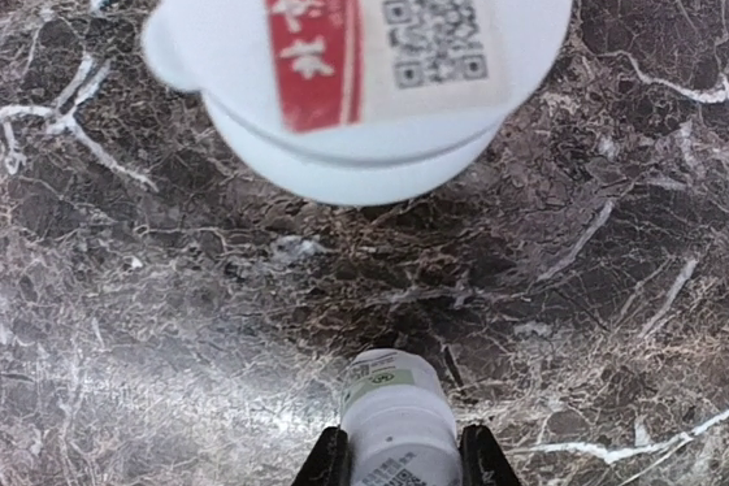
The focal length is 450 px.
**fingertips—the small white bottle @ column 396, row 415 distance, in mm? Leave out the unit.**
11

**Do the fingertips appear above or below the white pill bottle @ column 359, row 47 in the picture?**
Below

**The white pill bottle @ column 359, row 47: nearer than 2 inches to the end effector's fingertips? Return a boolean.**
False

